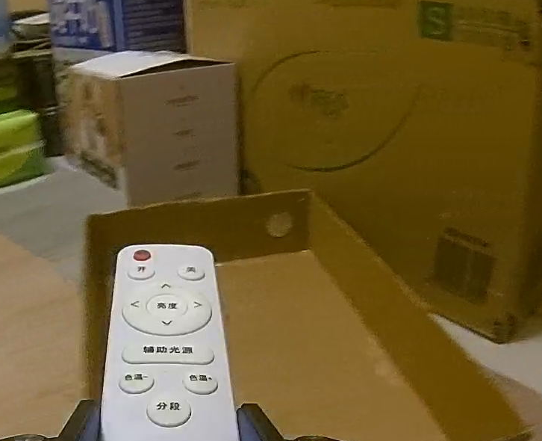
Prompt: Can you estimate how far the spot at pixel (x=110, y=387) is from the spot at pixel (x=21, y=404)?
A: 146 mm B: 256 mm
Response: B

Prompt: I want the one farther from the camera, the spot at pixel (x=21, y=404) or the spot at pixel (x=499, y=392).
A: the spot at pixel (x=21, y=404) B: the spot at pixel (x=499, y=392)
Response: A

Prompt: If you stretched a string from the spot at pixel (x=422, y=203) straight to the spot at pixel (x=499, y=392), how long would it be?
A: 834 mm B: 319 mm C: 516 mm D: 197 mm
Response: D

